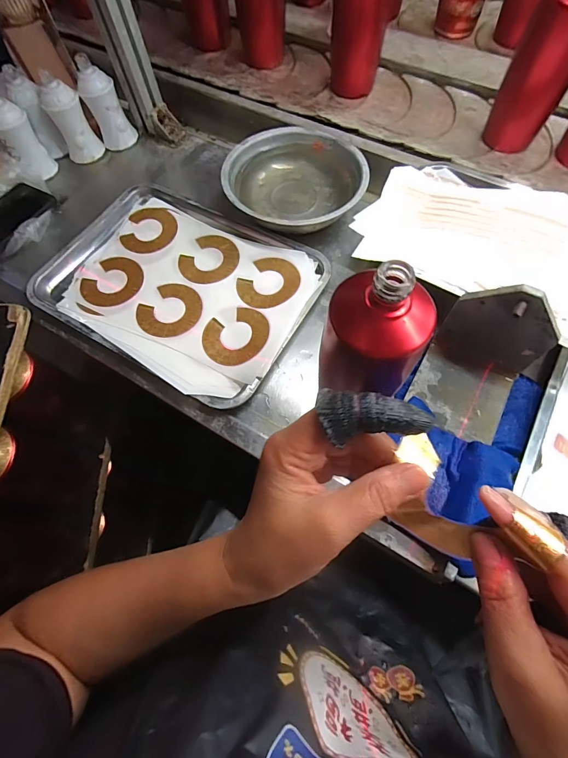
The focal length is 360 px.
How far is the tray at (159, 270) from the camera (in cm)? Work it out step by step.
Edge pixels: (87, 228), (287, 346)
Physical size ≈ 30.7 cm
Apparent size = √((287 − 87)² + (346 − 228)²) = 232 px
Distance from the camera = focal length × physical size / apparent size = 360 × 30.7 / 232 = 47.6 cm
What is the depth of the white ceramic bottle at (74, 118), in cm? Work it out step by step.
Edge pixels: (43, 70), (92, 163)
Physical size ≈ 16.6 cm
Apparent size = √((92 − 43)² + (163 − 70)²) = 105 px
Distance from the camera = focal length × physical size / apparent size = 360 × 16.6 / 105 = 56.9 cm
